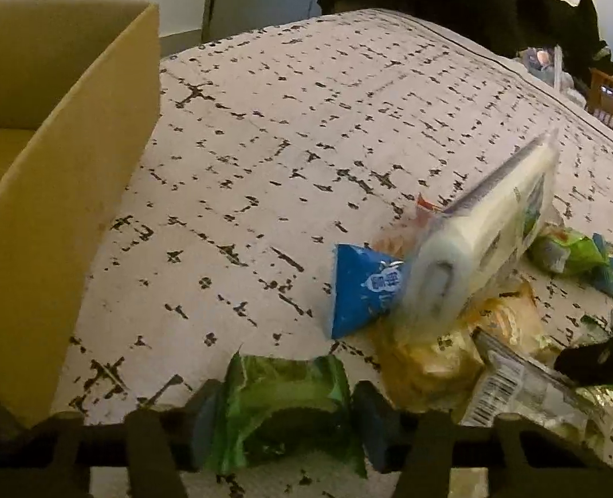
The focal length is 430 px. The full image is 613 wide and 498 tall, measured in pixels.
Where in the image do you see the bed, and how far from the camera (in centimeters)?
(295, 96), 32.0 centimeters

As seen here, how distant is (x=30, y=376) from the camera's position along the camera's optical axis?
0.102 m

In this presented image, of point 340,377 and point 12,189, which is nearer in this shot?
point 12,189

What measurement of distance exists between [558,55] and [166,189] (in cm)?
71.9

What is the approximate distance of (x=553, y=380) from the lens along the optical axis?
0.130 metres

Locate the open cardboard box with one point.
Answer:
(26, 205)

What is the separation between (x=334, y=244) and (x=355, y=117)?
13.7 cm

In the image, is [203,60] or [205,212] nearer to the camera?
[205,212]

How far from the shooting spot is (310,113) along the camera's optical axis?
305 mm

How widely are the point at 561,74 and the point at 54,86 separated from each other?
2.345ft

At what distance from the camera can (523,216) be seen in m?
0.160

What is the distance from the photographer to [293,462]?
13.8 centimetres

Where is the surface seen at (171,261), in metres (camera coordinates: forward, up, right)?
(0.191, -0.005, -0.062)

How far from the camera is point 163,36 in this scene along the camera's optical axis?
1.303 m

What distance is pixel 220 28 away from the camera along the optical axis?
1.395 meters

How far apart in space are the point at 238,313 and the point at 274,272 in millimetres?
29

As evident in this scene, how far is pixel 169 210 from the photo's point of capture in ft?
0.711

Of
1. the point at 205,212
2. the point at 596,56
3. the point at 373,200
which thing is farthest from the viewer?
the point at 596,56

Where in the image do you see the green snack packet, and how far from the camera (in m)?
[287,411], 0.121 m

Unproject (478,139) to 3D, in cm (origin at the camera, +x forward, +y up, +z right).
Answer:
(33.6, 9.6, 14.7)
